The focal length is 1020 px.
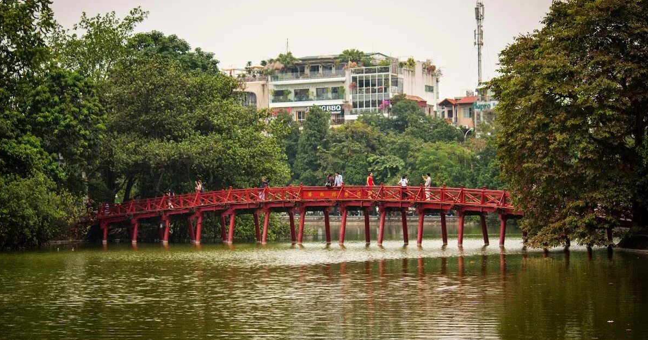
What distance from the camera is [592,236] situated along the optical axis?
39934 mm

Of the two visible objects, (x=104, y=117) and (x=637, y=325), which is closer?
(x=637, y=325)

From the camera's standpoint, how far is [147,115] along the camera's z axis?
5791 cm

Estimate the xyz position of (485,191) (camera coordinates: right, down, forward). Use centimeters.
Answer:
(751, 99, 4762)

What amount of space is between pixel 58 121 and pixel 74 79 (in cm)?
247

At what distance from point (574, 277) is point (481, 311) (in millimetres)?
8786

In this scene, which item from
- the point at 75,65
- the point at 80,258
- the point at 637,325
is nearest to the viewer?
the point at 637,325

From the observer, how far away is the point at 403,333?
70.3 ft

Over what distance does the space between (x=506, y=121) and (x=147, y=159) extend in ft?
69.3

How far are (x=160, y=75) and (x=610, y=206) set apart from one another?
94.5 feet

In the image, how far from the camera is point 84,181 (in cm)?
5616

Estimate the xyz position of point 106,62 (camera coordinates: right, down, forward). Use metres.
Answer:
(-14.51, -7.18, 68.13)

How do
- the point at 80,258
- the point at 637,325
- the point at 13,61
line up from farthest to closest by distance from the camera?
1. the point at 13,61
2. the point at 80,258
3. the point at 637,325

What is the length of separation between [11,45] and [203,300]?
28.2m

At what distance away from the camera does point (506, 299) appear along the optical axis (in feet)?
87.6

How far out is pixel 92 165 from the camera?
181 feet

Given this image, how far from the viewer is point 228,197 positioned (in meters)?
55.0

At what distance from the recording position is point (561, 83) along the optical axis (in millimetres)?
40373

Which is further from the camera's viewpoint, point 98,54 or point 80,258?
point 98,54

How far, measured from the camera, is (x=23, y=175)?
50.8 meters

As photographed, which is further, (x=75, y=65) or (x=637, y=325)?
(x=75, y=65)

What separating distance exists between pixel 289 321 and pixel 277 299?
163 inches

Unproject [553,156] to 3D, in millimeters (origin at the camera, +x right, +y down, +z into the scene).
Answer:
(9075, -538, 40373)
